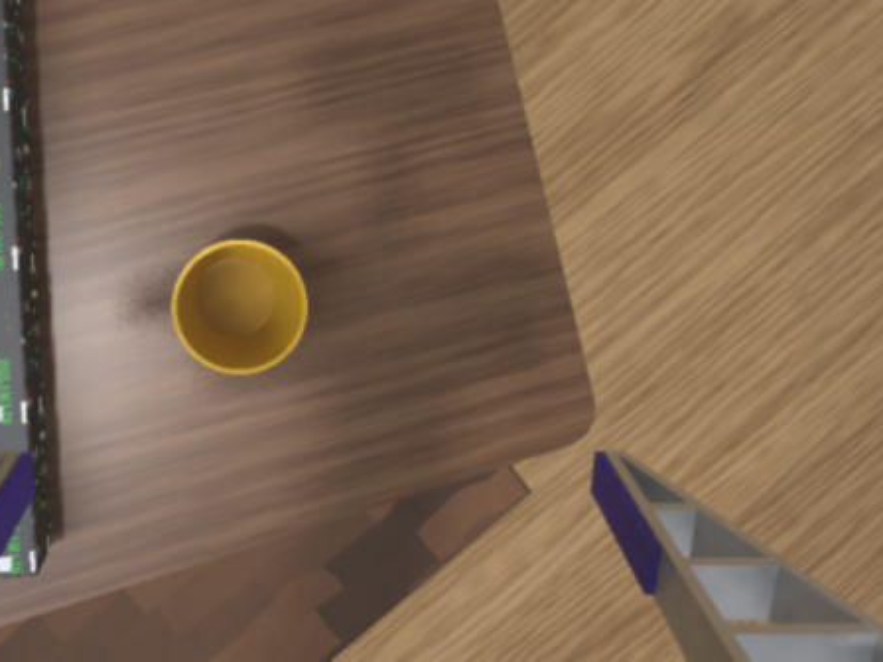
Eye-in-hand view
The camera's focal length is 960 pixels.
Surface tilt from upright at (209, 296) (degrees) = 90
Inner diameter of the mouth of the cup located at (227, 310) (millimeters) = 44
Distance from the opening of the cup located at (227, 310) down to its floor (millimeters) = 47
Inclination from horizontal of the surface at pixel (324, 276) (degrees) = 0
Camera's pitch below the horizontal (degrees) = 74
